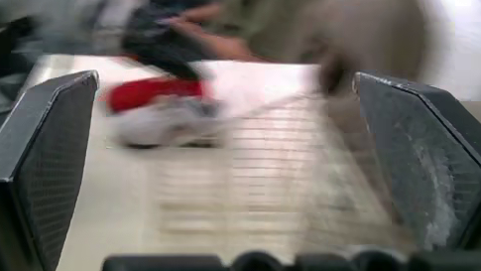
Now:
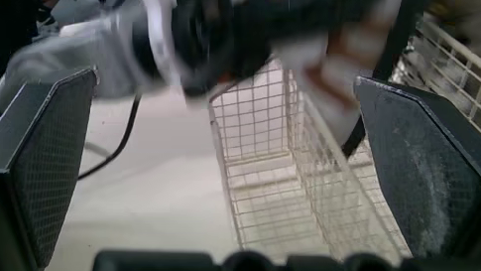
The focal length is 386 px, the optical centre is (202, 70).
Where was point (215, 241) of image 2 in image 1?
hidden
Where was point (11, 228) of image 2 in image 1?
on the gripper
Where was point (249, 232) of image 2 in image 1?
hidden
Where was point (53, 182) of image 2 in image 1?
on the gripper
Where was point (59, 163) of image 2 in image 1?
on the gripper
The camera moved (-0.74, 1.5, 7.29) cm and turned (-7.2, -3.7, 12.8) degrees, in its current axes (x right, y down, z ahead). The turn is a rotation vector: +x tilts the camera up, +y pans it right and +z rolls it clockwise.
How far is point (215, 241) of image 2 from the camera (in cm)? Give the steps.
In image 1: hidden, so can't triangulate
Estimated depth ≈ 30.7 cm
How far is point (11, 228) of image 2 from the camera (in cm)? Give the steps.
In image 1: it moves with the camera, so can't triangulate
Estimated depth ≈ 6.4 cm
